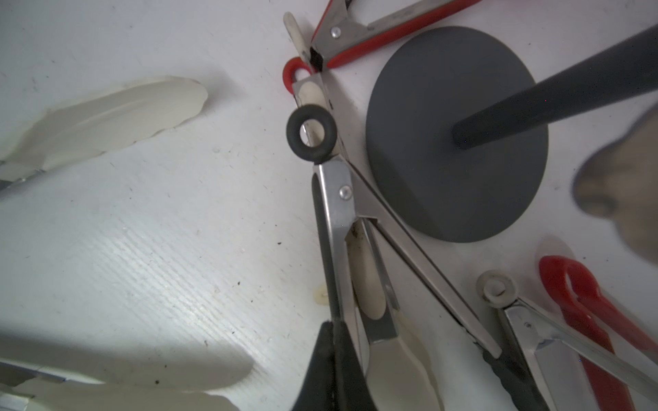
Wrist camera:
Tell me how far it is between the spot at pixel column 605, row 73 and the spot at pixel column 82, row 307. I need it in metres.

0.261 m

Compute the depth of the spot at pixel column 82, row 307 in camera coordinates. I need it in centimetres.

12.8 cm

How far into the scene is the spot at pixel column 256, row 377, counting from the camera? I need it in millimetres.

143 mm

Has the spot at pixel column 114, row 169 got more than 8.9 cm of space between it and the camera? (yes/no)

yes

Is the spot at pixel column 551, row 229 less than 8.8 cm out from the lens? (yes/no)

no

